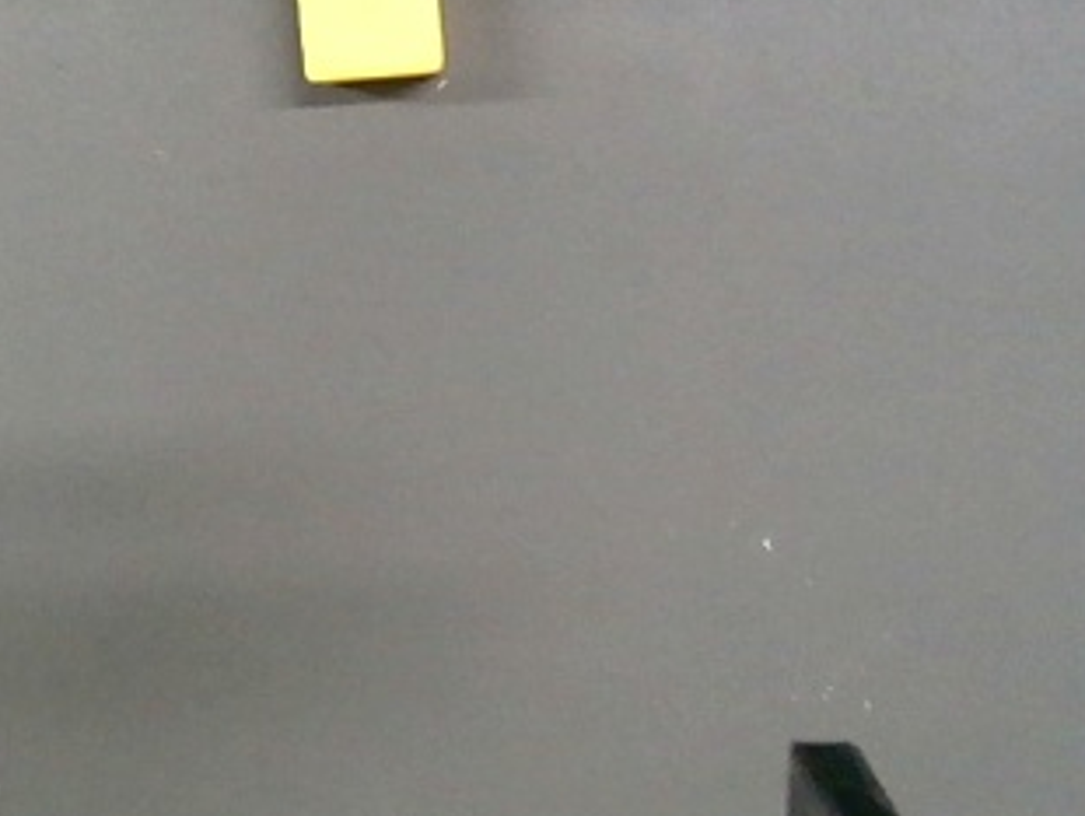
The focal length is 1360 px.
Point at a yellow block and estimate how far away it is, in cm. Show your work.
Pixel: (369, 12)
Endpoints: (298, 15), (437, 4)
Size in pixels = √((437 − 298)² + (15 − 4)²) = 139 px
Physical size ≈ 5.1 cm
Depth = focal length × physical size ÷ size in pixels = 1360 × 5.1 ÷ 139 = 49.9 cm
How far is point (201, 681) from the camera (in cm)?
58.5
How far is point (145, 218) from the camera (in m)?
0.56
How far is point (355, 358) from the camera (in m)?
0.56
